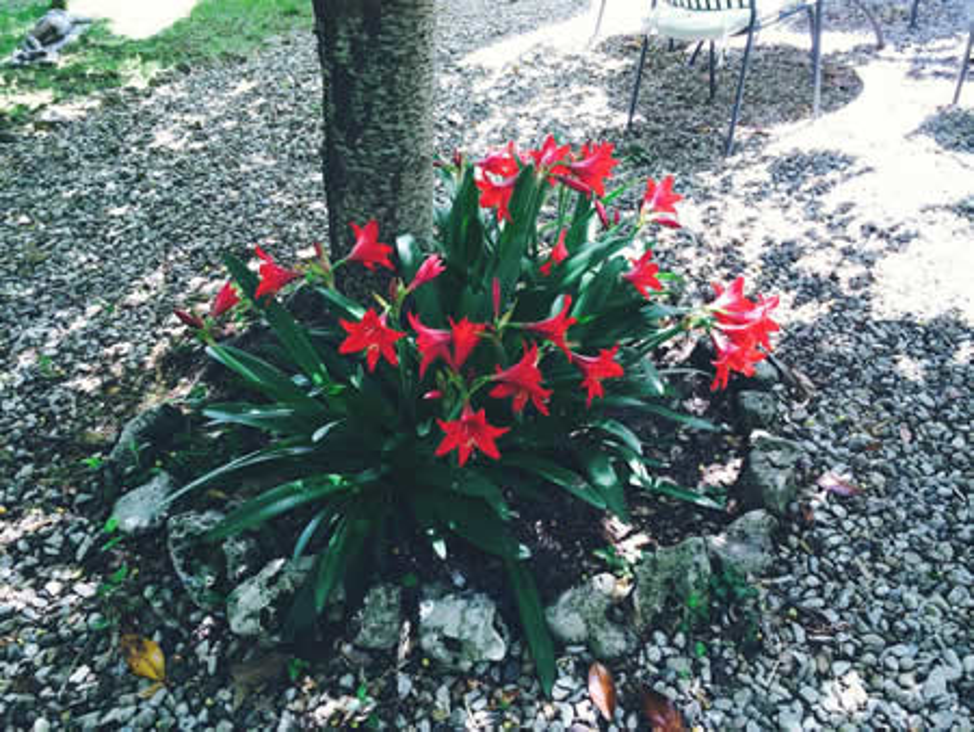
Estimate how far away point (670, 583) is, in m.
2.066
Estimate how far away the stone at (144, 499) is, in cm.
224.4
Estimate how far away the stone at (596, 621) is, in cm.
199.5
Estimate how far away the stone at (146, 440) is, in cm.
240.4
